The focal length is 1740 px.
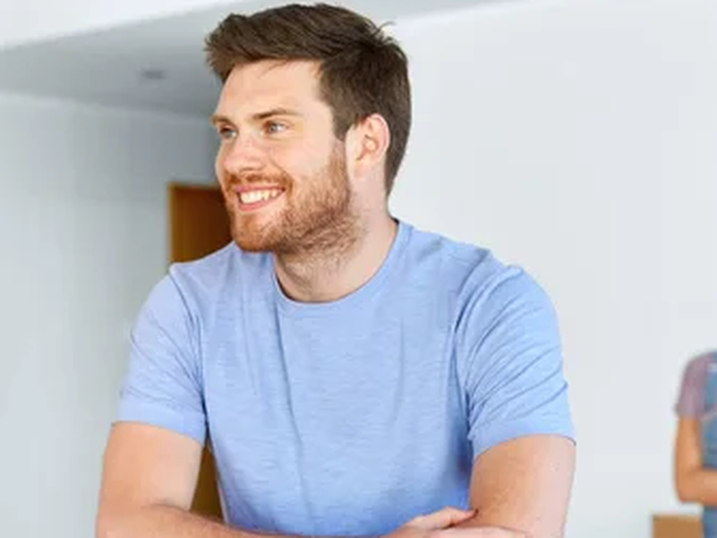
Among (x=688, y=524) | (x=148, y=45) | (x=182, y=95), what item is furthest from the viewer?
(x=182, y=95)

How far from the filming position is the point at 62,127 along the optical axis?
656 cm

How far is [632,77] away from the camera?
4.85 m

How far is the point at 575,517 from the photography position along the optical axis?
492 cm

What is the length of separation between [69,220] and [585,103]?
2.39 meters

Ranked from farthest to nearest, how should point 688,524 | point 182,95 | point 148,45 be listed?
point 182,95 > point 148,45 > point 688,524

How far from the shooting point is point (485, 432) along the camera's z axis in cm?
164

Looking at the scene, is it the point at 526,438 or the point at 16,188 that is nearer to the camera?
the point at 526,438

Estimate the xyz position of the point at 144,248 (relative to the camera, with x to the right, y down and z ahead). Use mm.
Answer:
(-848, -80, 6859)

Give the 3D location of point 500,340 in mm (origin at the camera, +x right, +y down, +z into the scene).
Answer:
(134, 68, 1647)

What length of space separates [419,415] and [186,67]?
4380 millimetres

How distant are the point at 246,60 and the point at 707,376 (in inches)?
87.8

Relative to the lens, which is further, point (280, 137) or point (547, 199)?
point (547, 199)

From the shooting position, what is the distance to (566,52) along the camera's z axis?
4983 millimetres

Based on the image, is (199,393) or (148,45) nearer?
(199,393)

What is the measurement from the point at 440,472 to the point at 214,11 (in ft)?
11.5

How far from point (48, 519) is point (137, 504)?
15.8ft

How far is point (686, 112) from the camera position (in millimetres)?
4741

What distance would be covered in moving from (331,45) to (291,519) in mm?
466

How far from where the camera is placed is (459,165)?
17.0 ft

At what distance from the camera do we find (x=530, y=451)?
1620mm

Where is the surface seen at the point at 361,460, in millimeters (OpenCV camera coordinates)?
(3, 184, 1673)

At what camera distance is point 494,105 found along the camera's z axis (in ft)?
16.8
